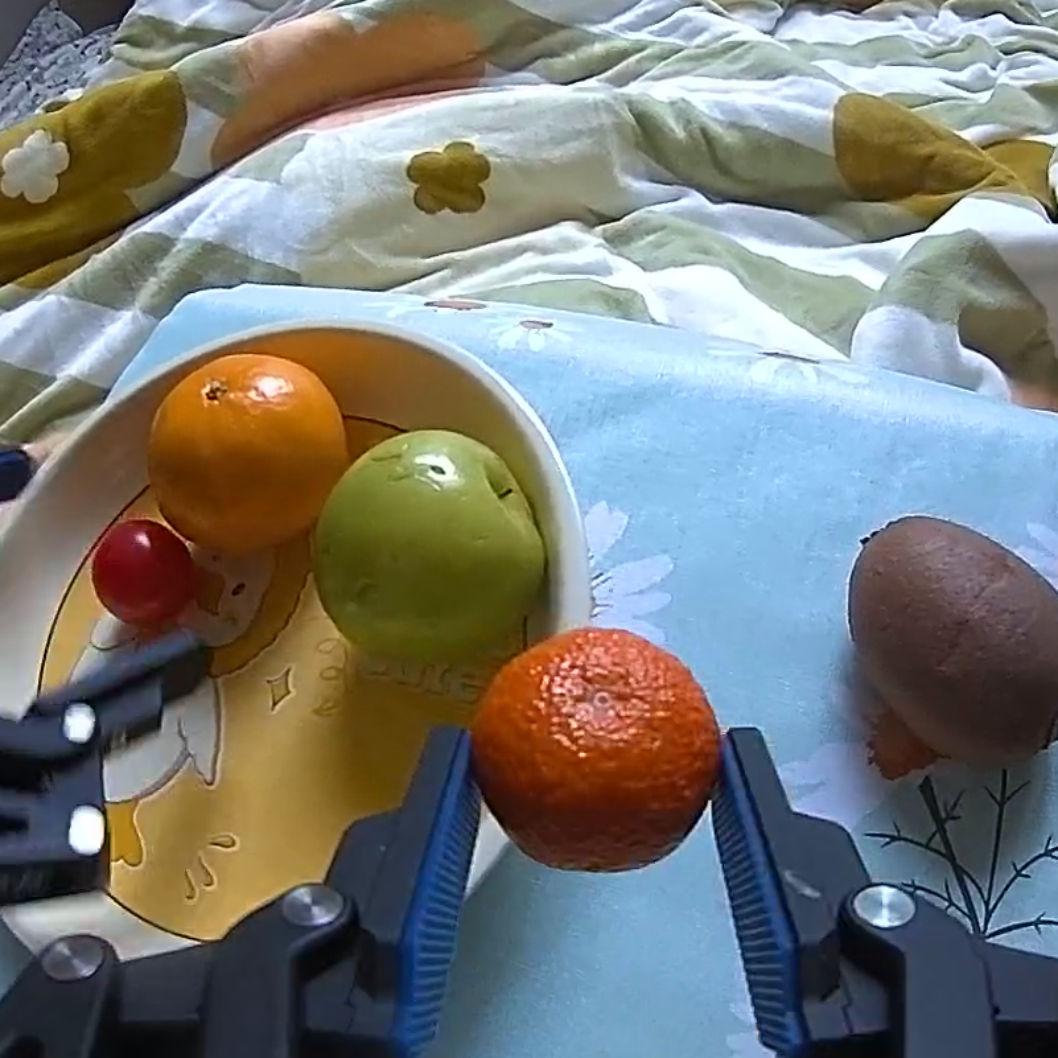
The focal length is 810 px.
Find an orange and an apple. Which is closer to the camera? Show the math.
Orange: pixel (589, 736), depth ≈ 10.3 cm
Apple: pixel (428, 546), depth ≈ 16.8 cm
Compare the depths: 10.3 < 16.8
Answer: orange
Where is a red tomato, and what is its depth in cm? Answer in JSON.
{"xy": [141, 569], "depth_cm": 20.4}
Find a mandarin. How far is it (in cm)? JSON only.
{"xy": [245, 444], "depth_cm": 19.4}
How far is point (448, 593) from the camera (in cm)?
17.0
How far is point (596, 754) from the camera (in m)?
0.10
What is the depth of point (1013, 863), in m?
0.16
